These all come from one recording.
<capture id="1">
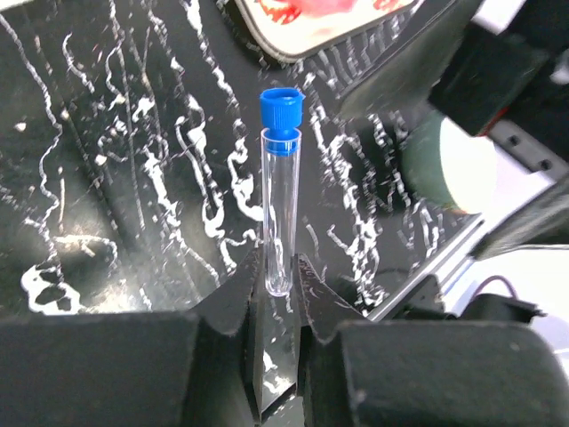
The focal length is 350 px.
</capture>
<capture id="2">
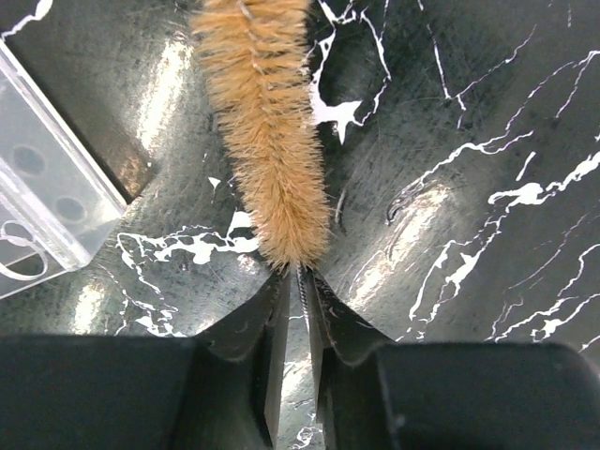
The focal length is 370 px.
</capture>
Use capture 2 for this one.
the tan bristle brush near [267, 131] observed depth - 11.3 centimeters
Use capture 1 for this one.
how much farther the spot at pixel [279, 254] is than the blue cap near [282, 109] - 3.8 centimeters
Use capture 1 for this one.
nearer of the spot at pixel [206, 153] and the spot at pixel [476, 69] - the spot at pixel [476, 69]
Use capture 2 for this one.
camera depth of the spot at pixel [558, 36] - 11.1 centimeters
